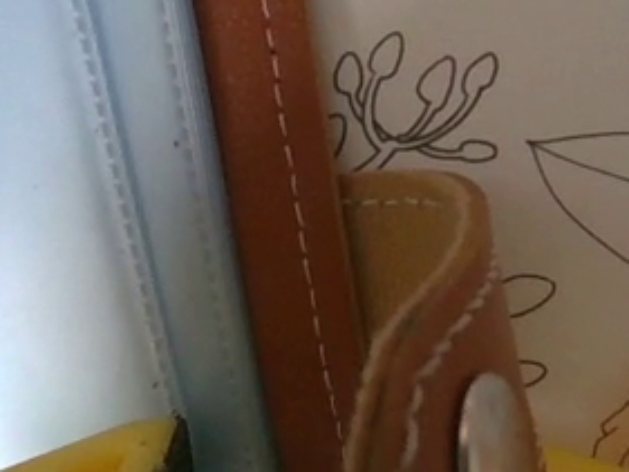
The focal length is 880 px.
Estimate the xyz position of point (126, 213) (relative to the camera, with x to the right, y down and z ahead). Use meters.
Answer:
(-0.020, -0.002, 0.092)

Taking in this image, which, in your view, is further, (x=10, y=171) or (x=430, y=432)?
(x=10, y=171)

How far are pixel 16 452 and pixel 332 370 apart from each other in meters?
0.040

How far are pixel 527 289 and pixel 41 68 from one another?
55 millimetres

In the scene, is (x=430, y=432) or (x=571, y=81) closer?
(x=430, y=432)

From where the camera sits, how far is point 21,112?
0.092 metres

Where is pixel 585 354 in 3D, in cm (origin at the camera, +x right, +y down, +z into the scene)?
(2.7, 1.2, 9.1)

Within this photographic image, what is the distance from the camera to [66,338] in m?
0.098

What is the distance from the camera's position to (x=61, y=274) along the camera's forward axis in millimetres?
96

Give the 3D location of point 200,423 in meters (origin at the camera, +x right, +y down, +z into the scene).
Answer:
(-0.012, 0.020, 0.097)

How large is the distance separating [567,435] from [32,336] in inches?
2.29

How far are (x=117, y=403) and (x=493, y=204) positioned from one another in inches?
1.82

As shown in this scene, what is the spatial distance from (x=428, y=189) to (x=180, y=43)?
1.13 inches

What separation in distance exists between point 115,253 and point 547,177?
1.78 inches

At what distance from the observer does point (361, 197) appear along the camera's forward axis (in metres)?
0.088

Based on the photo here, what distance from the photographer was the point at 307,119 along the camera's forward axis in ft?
0.284

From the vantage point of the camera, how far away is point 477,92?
0.282ft

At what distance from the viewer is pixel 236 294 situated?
92mm

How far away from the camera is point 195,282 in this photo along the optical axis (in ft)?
0.302

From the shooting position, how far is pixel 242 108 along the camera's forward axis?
0.087 meters
